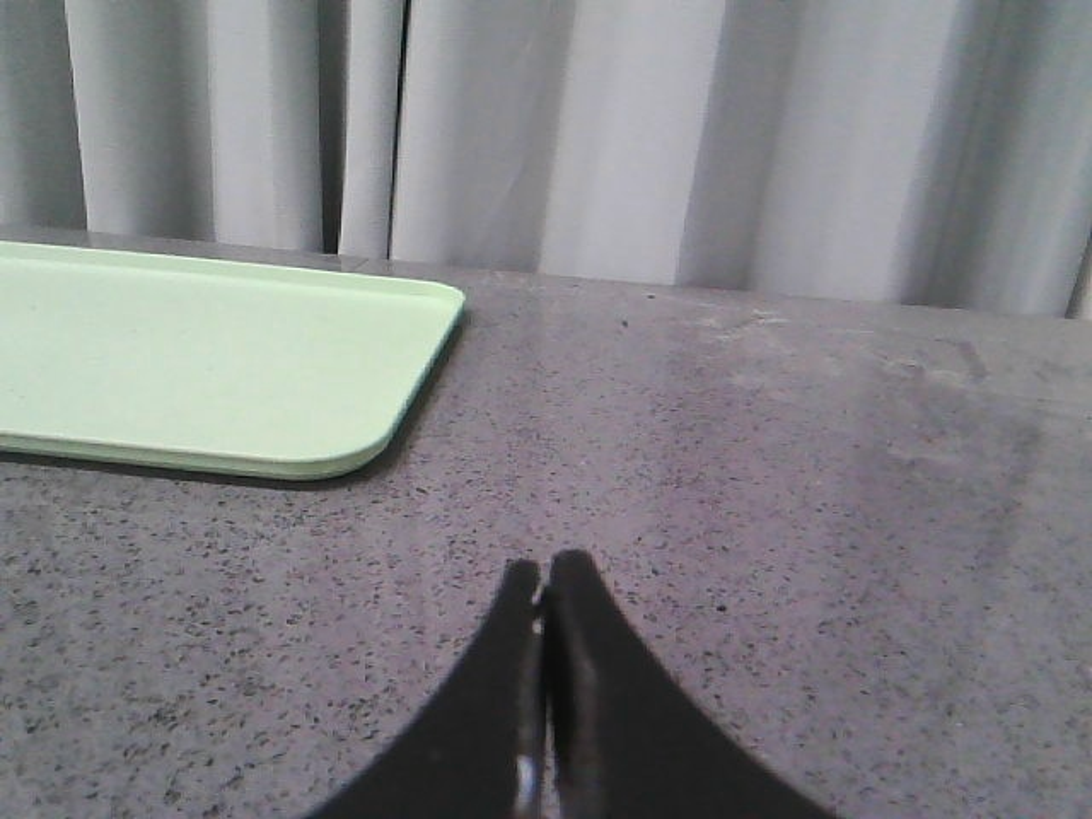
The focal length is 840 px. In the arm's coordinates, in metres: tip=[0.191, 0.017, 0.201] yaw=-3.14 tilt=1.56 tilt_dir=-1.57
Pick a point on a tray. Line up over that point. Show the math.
Tray: pixel (145, 359)
Spot straight below the gripper: below the picture
Offset right in the picture ≈ -0.206 m
Offset up in the picture ≈ 0.307 m
Picture right, in the arm's axes = (cos(yaw), sin(yaw)) = (cos(-3.14), sin(-3.14)) = (-1.000, -0.002)
Picture up, in the arm's axes = (-sin(yaw), cos(yaw)) = (0.002, -1.000)
Move = offset right × picture right + offset up × picture up = -0.206 × (-1.000, -0.002) + 0.307 × (0.002, -1.000) = (0.207, -0.307) m
New position = tip + move = (0.191, 0.017) + (0.207, -0.307) = (0.398, -0.290) m
Length of the move = √(0.207² + (-0.307)²) = 0.370 m
Already lined up (within 0.02 m)? 0.370 ≥ 0.02, so no
